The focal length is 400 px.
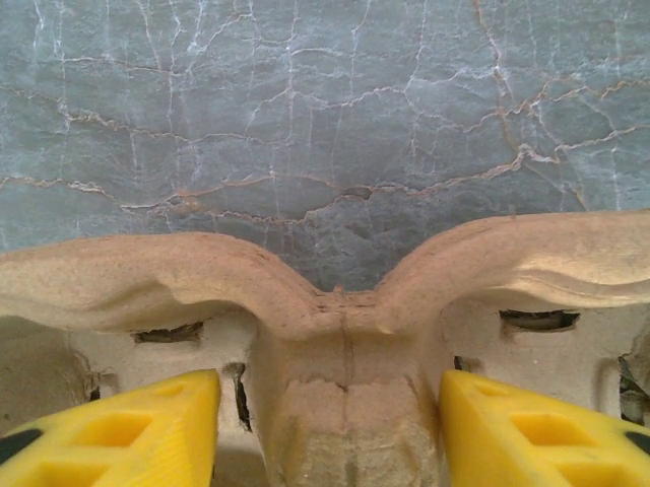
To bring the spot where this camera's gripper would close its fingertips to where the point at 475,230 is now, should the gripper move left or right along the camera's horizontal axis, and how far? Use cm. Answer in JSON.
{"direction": "right", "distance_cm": 3.0}

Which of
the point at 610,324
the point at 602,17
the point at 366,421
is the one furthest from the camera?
the point at 602,17

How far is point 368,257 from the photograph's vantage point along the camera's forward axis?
5.79 inches

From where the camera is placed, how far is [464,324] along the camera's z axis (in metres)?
0.11

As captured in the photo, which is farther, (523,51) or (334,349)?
(523,51)

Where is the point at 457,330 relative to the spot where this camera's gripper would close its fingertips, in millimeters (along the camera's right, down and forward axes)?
(35, -10, 15)

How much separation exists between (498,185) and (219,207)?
0.10 metres

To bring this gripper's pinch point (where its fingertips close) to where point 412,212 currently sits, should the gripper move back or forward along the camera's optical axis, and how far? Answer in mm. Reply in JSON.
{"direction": "forward", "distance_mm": 50}

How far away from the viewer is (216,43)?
5.68 inches

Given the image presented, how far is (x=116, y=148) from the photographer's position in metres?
0.15

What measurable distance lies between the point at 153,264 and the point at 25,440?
1.35 inches

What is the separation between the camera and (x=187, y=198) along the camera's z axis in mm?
152

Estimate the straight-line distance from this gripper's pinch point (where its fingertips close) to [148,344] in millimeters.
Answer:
59

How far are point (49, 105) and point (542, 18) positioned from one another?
0.18m

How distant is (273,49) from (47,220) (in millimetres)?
114

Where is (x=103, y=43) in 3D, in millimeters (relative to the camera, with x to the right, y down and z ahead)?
(-86, -75, 149)

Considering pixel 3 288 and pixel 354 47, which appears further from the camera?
pixel 354 47

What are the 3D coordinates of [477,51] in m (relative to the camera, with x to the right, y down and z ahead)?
(0.051, -0.065, 0.135)

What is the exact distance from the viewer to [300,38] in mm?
141

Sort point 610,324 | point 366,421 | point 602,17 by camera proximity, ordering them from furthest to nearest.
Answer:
point 602,17
point 610,324
point 366,421

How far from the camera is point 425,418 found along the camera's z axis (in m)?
0.08

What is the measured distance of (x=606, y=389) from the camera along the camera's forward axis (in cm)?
11.2

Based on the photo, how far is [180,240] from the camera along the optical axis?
0.272 ft

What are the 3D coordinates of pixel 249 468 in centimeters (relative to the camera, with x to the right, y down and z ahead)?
(-2.5, 7.2, 12.4)

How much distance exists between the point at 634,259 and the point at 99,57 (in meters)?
0.18

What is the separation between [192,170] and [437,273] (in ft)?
0.35

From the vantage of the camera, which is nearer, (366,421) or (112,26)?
(366,421)
